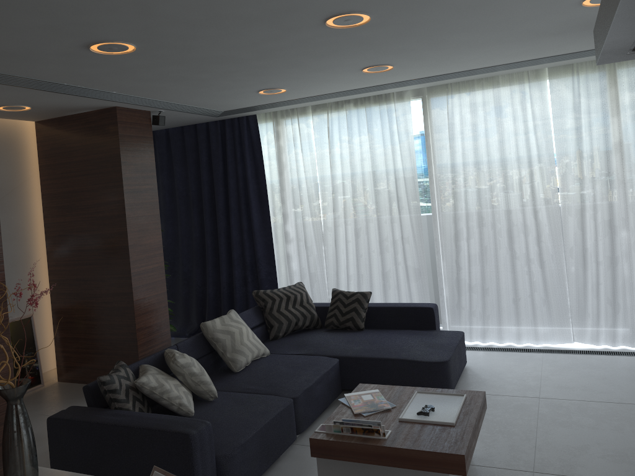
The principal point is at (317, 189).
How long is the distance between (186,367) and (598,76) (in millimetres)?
4163

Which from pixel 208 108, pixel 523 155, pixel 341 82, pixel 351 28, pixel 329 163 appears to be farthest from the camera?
pixel 329 163

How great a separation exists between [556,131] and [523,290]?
1.51 meters

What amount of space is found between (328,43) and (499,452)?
2678 mm

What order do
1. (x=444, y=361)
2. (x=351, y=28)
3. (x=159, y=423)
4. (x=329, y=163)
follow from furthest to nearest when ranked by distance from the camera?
(x=329, y=163), (x=444, y=361), (x=351, y=28), (x=159, y=423)

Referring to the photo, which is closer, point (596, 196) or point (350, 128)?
point (596, 196)

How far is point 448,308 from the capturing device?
17.9ft

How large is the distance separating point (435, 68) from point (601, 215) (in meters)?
2.03

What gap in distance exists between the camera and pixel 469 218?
5.33 metres

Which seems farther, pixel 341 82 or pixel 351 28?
pixel 341 82

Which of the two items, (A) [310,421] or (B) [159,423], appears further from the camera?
(A) [310,421]

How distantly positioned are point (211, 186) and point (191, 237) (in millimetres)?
674

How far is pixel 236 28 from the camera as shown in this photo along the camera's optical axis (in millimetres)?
2987

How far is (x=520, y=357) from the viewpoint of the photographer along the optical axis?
15.8ft

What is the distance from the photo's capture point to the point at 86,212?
5.12 m

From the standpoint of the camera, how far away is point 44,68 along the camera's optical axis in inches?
136

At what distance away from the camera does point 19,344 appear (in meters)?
5.11

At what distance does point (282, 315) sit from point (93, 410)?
7.09 ft

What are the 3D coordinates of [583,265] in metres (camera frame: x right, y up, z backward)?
(2.38, -0.68, -4.90)

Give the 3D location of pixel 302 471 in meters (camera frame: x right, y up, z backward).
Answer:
(-0.09, -1.65, -3.21)

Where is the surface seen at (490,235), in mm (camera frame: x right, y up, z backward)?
(1664, -450, -5277)

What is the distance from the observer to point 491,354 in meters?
4.98

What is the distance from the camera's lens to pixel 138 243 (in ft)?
16.5
